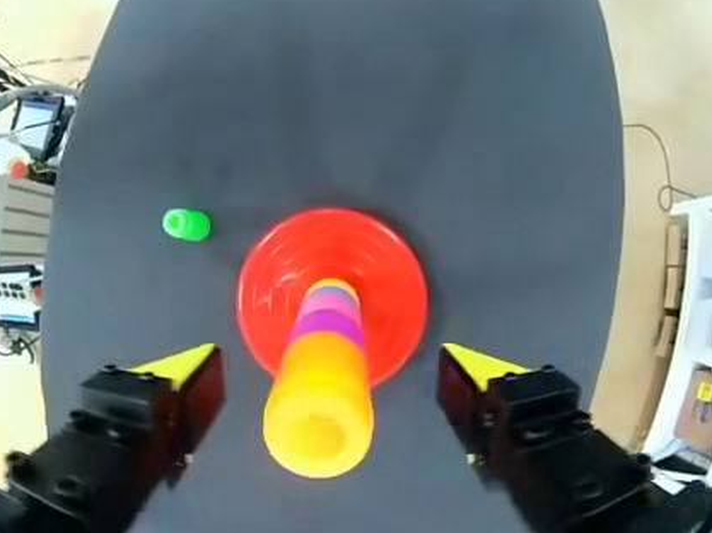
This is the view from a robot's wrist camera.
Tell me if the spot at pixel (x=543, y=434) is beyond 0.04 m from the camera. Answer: yes
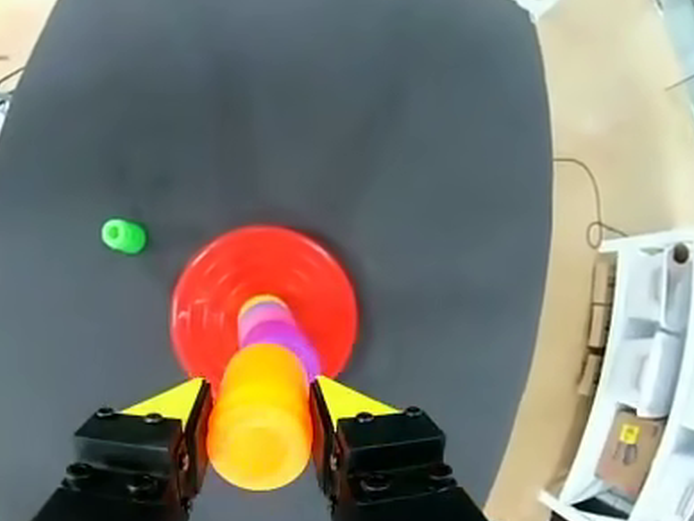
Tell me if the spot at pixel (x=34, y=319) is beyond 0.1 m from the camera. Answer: yes
